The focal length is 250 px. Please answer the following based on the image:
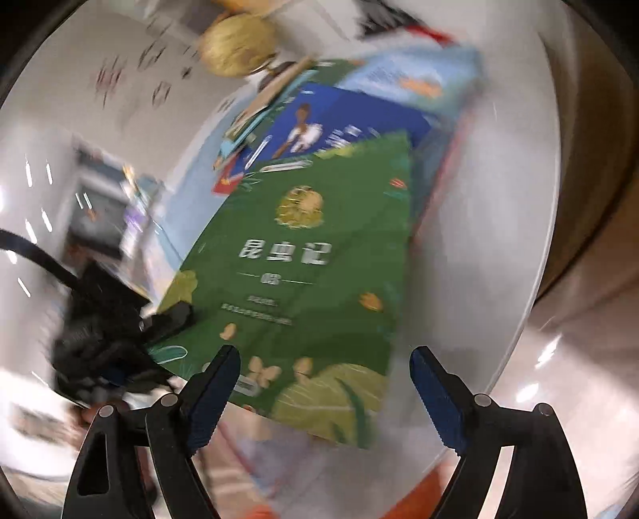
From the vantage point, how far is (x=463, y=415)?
0.06 meters

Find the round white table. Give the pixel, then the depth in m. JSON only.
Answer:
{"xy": [511, 223], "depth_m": 0.132}

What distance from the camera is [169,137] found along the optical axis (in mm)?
1383

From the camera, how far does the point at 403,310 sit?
16.6cm

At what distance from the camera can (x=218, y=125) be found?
0.60m

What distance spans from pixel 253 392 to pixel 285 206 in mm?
138

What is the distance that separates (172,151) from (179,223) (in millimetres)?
1549

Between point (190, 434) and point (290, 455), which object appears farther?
point (290, 455)

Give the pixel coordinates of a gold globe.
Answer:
(235, 48)

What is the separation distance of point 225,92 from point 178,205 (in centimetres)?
168.9

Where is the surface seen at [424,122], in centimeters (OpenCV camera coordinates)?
(9.1, -14.4, 17.3)

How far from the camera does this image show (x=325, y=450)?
0.561 feet

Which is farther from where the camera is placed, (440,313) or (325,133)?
(325,133)

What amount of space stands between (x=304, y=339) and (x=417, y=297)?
0.09m

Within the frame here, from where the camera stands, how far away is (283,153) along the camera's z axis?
26.1 centimetres

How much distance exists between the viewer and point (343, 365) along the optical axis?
0.12 metres

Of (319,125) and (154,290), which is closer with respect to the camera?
(319,125)

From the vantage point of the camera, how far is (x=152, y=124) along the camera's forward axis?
123.0 cm

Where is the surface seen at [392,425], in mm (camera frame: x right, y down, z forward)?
(49, 100, 148)
